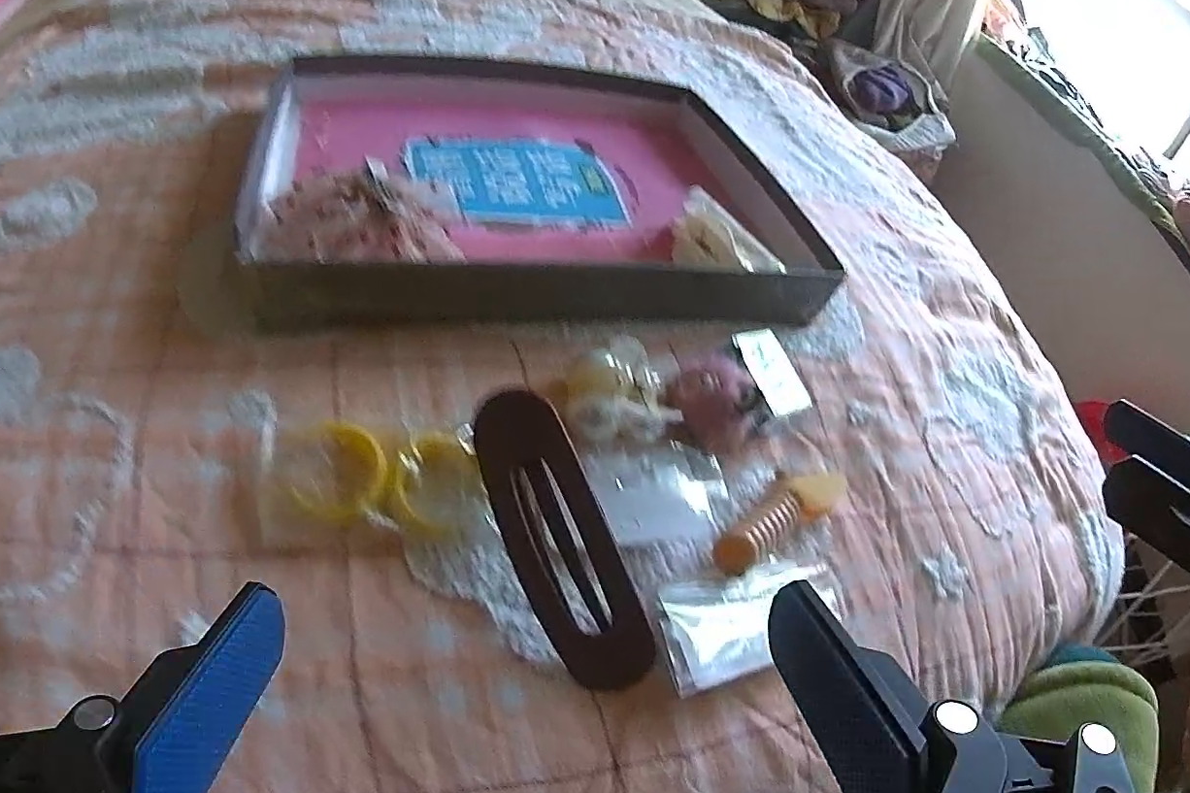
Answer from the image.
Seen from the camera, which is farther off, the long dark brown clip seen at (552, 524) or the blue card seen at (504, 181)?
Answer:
The blue card.
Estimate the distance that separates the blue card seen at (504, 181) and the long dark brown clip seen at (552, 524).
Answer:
Around 21.4 centimeters, point to point.
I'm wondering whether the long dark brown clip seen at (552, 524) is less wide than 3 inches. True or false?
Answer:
true
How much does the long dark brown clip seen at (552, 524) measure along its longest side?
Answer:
That's around 10.9 centimeters.
